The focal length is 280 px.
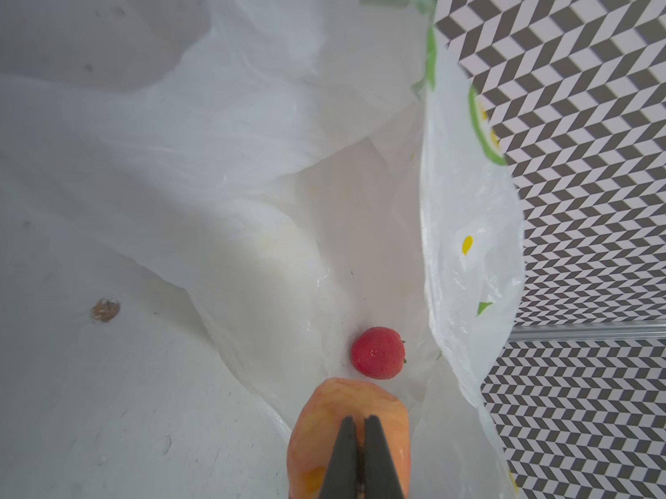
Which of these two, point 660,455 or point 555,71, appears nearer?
point 555,71

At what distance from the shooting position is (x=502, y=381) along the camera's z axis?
741mm

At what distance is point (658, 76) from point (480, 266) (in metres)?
0.397

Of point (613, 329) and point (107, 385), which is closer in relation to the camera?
point (107, 385)

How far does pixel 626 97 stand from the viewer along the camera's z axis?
1.134ft

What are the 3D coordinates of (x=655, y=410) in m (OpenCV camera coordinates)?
(0.706, 0.327, 0.553)

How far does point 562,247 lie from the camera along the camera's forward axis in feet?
1.752

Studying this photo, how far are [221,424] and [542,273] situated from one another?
0.681 m

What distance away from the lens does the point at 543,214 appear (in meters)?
0.490

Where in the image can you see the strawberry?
(378, 352)

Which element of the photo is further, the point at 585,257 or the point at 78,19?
the point at 585,257

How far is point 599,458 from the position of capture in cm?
55.3

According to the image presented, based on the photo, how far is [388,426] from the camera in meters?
0.089

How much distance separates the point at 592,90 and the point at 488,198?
1.187 feet

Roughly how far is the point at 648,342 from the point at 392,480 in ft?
3.152

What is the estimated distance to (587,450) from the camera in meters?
0.572

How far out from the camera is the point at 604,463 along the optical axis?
54.4cm

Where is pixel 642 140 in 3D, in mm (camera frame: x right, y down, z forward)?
(427, -143, 376)
